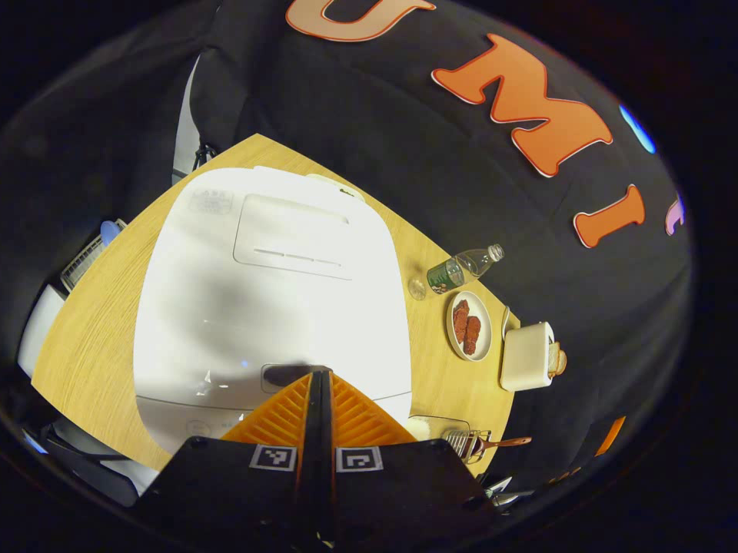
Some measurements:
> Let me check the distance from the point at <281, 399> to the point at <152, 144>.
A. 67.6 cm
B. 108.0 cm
B. 108.0 cm
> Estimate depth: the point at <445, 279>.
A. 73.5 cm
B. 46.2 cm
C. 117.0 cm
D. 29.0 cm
B. 46.2 cm
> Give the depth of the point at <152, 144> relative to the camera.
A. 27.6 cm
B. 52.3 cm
B. 52.3 cm
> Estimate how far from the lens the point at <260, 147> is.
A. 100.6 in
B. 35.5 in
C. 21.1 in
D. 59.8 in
C. 21.1 in
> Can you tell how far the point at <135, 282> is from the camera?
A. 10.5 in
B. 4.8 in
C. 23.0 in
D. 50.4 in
A. 10.5 in
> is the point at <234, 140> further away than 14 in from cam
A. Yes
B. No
A. Yes
